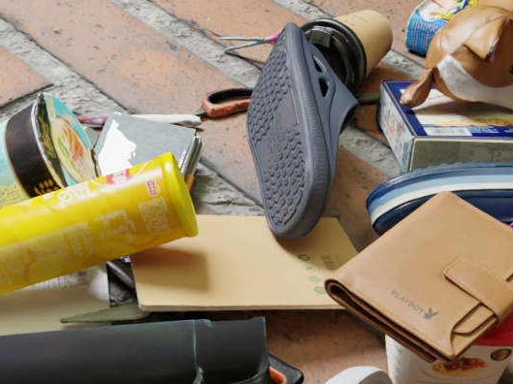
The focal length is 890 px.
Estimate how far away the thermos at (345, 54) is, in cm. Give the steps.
Edge pixels: (302, 24), (358, 93)
Actual span across the view ~ 9.7 cm
Span in pixels = sqrt((358 - 302)**2 + (93 - 24)**2) = 89 px
Distance from the camera = focal length * actual span / span in pixels = 890 * 9.7 / 89 = 97.0 cm
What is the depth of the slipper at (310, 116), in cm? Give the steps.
Edge pixels: (334, 21), (271, 231)
Actual span across the view ~ 21.3 cm
Span in pixels = sqrt((334 - 271)**2 + (231 - 21)**2) = 219 px
Distance from the camera = focal length * actual span / span in pixels = 890 * 21.3 / 219 = 86.6 cm
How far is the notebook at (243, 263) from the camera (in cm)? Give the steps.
Edge pixels: (130, 256), (354, 256)
Actual span across the view ~ 19.4 cm
Span in pixels = 354 - 130 = 224 px
Distance from the camera = focal length * actual span / span in pixels = 890 * 19.4 / 224 = 77.1 cm
